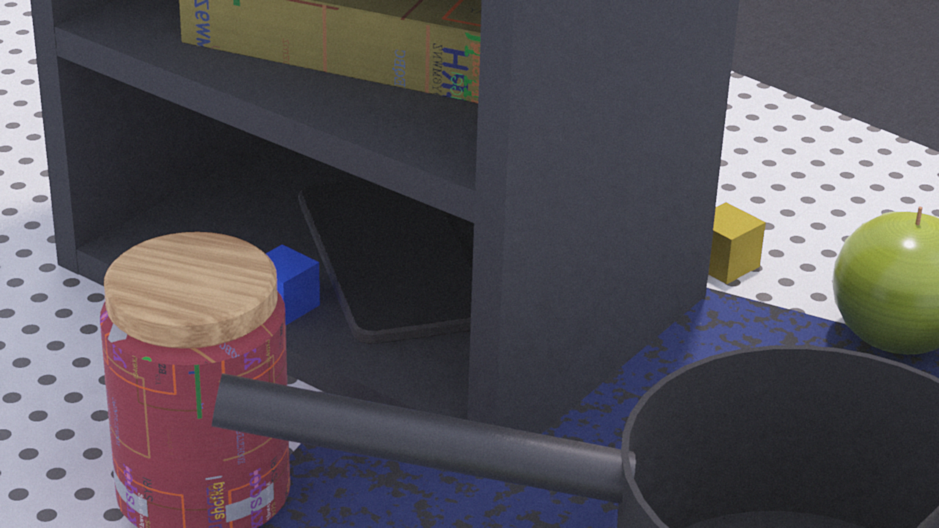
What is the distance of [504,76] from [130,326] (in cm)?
19.1

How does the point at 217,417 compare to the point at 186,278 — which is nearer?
the point at 217,417

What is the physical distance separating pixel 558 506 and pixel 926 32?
102.08 inches

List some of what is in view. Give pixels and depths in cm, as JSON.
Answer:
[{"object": "jar", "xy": [172, 378], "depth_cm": 80.3}]

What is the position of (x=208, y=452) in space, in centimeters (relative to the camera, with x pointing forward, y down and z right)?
(82.5, 8.3, -11.5)

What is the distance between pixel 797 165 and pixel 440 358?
0.330 metres

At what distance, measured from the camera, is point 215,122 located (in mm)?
1102

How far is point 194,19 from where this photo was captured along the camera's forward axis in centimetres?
94.6

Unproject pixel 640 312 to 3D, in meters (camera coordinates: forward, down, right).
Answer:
(0.984, 0.026, 0.090)

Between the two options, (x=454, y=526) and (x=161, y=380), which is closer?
(x=161, y=380)

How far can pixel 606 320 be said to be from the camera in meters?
0.953

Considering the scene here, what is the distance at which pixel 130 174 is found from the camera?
3.463 ft

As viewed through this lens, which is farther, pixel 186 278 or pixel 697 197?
pixel 697 197

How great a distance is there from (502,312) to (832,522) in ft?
0.605

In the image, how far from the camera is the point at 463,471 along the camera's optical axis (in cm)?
76.4

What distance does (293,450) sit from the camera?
92.0 cm

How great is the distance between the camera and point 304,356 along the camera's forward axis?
3.147 feet

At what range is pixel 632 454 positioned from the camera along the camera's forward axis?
772mm
